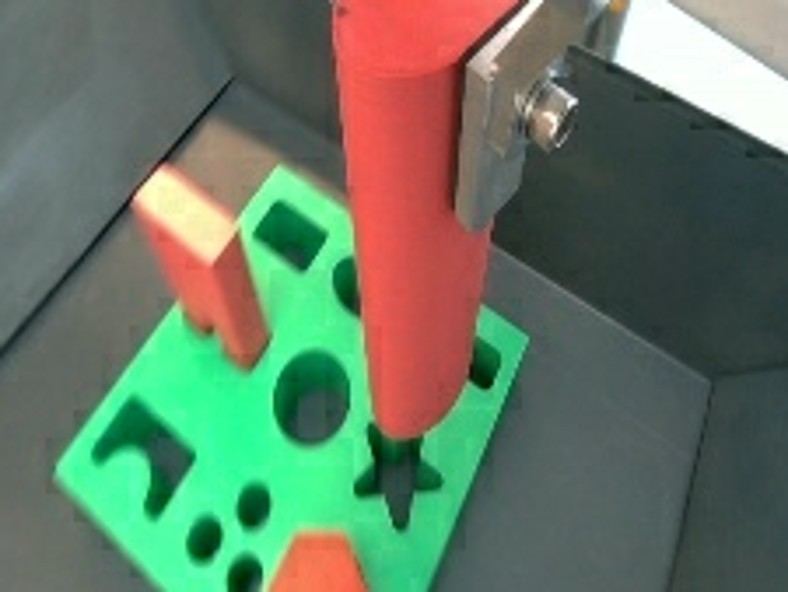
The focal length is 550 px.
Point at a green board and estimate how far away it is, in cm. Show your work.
Location: (201, 471)
Edge pixels: (147, 341), (446, 549)
Size in pixels = √((446 − 147)² + (549 − 341)²) = 364 px
Actual size ≈ 23.0 cm
Depth = focal length × actual size / size in pixels = 550 × 23.0 / 364 = 34.8 cm
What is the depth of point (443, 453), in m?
0.355
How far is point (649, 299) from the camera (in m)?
0.428
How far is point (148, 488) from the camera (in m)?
0.343
